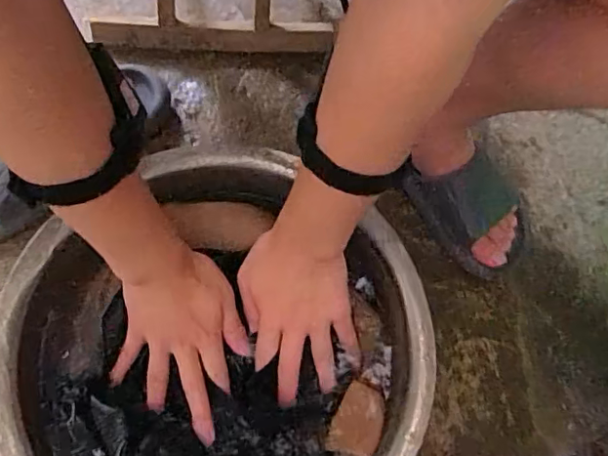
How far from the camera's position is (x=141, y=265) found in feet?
1.39

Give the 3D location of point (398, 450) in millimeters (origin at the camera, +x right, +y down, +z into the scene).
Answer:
(79, 186, 450)

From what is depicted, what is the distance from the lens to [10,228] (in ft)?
2.03

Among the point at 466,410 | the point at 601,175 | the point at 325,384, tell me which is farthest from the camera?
the point at 601,175

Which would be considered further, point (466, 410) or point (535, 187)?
point (535, 187)

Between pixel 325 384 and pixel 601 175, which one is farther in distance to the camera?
pixel 601 175

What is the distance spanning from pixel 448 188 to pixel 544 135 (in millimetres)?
175

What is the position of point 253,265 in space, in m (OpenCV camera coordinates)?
(-0.045, 0.034, 0.493)

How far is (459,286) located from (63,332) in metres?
0.43

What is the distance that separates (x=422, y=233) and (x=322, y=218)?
26.1 centimetres

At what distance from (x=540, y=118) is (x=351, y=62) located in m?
0.48

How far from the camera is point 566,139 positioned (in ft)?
2.31

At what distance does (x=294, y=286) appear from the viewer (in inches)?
19.31

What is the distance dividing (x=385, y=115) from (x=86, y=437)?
380 mm

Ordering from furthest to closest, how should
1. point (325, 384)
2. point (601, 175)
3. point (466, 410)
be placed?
point (601, 175), point (466, 410), point (325, 384)

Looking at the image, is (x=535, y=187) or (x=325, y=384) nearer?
(x=325, y=384)

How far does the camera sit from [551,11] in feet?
1.11

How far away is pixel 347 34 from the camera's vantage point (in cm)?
31.4

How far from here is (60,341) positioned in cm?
49.7

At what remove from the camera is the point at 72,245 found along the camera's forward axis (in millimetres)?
520

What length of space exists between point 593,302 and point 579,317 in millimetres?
26

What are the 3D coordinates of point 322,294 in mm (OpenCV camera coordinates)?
(17, 61, 495)

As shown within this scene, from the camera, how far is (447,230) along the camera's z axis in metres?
0.64
